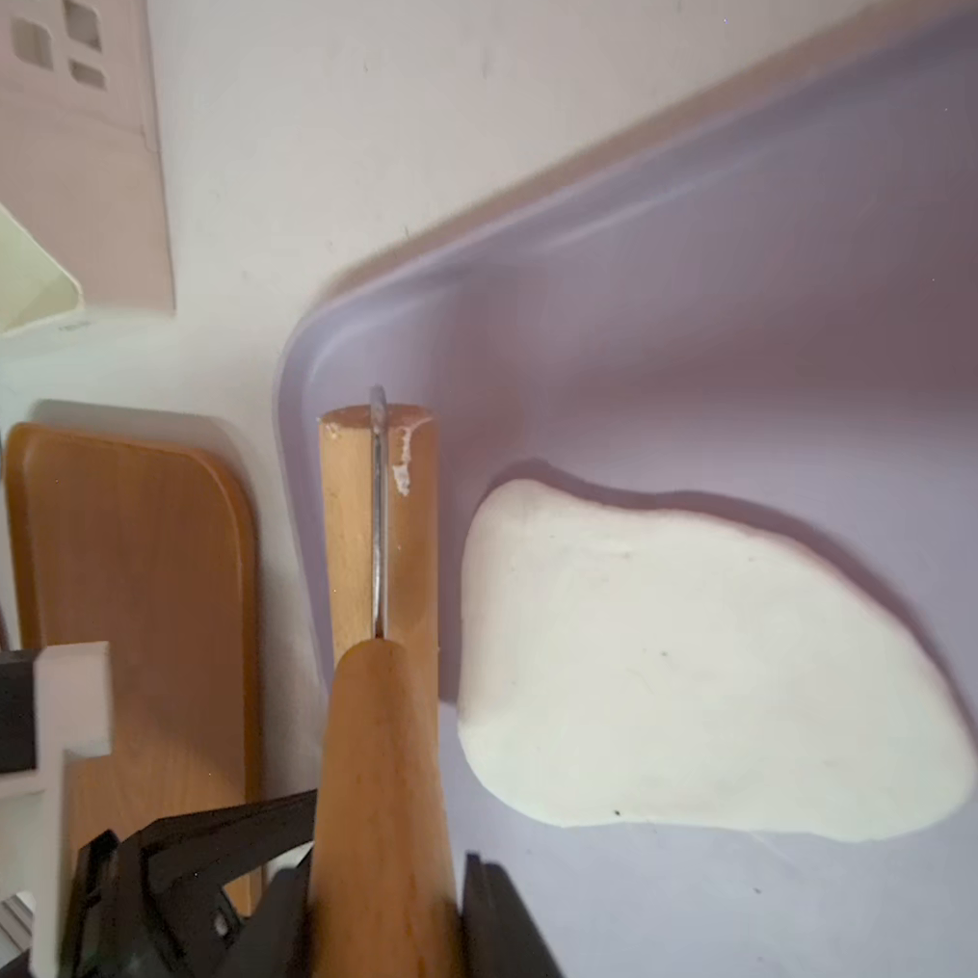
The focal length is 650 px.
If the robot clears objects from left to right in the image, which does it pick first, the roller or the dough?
the roller
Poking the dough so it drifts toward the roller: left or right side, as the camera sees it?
right
